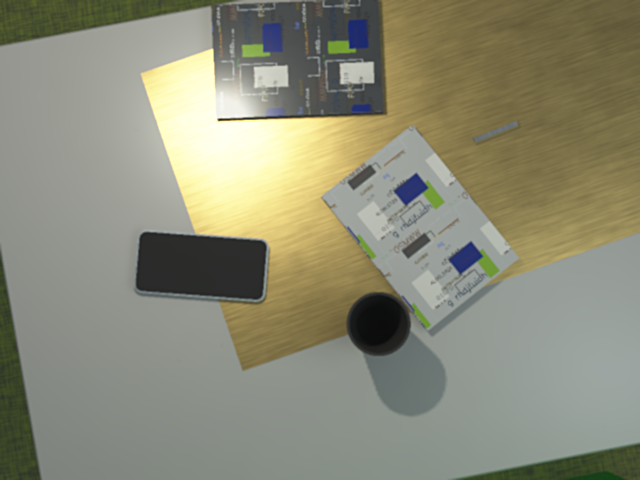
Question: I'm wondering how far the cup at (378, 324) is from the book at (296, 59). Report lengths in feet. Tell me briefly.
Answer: Straight-line distance, the book at (296, 59) to the cup at (378, 324): 1.0 ft.

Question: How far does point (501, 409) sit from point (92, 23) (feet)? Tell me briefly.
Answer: Taking depth into account, point (92, 23) and point (501, 409) are 4.3 ft apart.

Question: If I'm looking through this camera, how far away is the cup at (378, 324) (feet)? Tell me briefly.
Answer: The cup at (378, 324) appears at a camera distance of 5.0 ft.

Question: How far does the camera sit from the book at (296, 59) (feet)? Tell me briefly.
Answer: From where the picture was taken, the book at (296, 59) is about 5.1 ft away.

